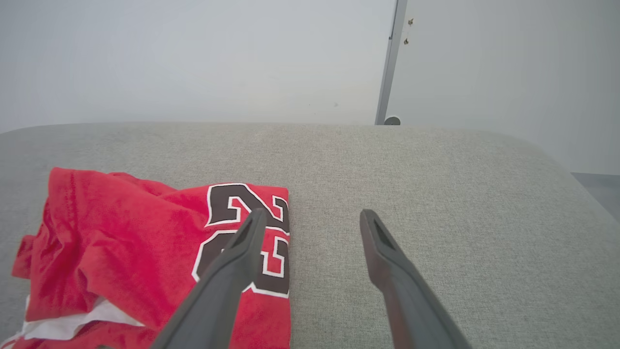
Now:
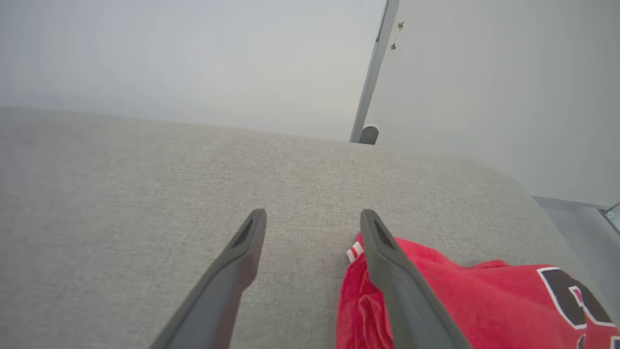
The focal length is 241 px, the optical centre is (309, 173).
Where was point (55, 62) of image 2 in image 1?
[126, 87]
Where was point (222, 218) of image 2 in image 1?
[278, 176]
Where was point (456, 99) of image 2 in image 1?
[472, 82]
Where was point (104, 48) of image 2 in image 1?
[165, 71]
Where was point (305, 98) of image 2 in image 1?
[331, 95]
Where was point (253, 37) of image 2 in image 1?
[285, 48]
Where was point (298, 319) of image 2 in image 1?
[344, 234]
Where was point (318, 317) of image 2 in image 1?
[359, 233]
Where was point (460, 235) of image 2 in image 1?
[476, 181]
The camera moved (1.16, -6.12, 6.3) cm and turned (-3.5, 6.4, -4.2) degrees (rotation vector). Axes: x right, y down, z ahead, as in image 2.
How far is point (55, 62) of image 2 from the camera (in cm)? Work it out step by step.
Match in image 1: (126, 87)
Lens distortion: too large to triangulate
Depth ≈ 47.1 cm
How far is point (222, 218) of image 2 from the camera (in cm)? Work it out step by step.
Match in image 1: (278, 176)
Lens distortion: small
Without the rotation = (278, 176) rotated by (3.5, -6.4, 4.2) degrees = (250, 158)
Shift in y = 158 - 218 = -60 px
Pixels from centre = 158 - 173 = -15 px
Depth = (focal length × move down - pixels from centre × move ahead) / shift = (241 × (-6.12) - (-15) × 6.3) / (-60) = (-1474.92 - (-94.5)) / (-60) = -1380.42 / (-60) = 23.0 cm
